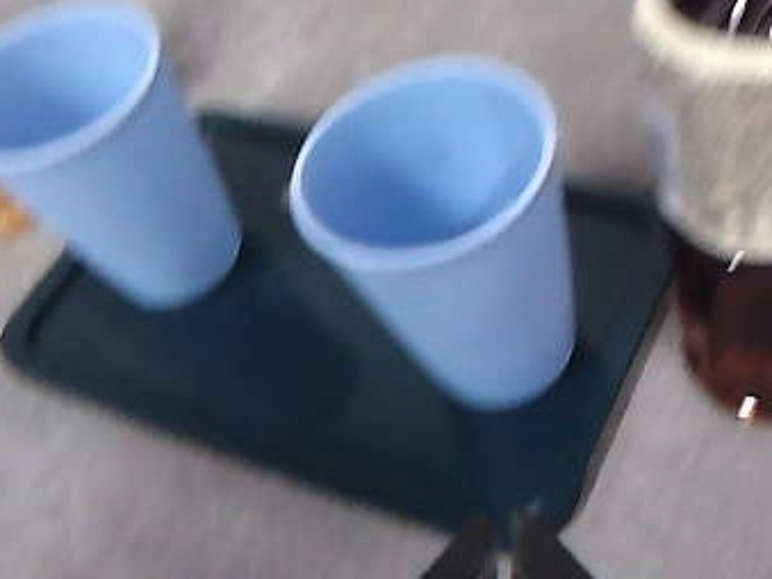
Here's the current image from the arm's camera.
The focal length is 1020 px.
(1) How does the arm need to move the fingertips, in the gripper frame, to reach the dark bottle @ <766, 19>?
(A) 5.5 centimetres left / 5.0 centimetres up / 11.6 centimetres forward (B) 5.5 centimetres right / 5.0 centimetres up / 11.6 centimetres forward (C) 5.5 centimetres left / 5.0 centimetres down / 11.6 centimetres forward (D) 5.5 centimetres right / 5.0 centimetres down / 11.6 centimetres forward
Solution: (B) 5.5 centimetres right / 5.0 centimetres up / 11.6 centimetres forward
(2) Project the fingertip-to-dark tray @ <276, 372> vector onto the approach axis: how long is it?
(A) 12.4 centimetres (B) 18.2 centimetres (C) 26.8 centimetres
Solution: (C) 26.8 centimetres
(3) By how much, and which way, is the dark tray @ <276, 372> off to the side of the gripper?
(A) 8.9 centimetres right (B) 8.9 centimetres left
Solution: (B) 8.9 centimetres left
